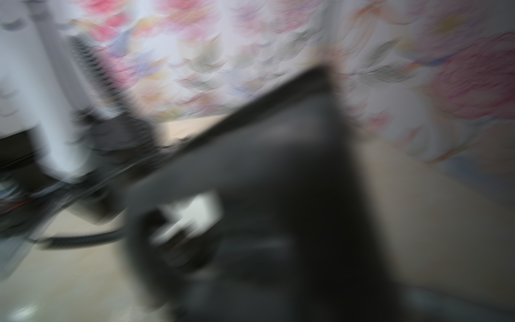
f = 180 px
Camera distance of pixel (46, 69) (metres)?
0.143 m
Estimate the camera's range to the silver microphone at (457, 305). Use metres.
0.162 m
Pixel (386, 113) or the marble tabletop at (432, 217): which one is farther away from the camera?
pixel (386, 113)
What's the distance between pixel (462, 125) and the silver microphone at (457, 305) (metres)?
0.341 m
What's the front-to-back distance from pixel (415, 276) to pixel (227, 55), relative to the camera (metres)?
0.397 m
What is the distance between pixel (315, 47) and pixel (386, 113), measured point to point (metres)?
0.335 m
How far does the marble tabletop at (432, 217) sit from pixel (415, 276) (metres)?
0.110 m
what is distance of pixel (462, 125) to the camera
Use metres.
0.347 m
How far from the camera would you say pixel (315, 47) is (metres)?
0.653 m
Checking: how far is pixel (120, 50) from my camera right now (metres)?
0.535 m
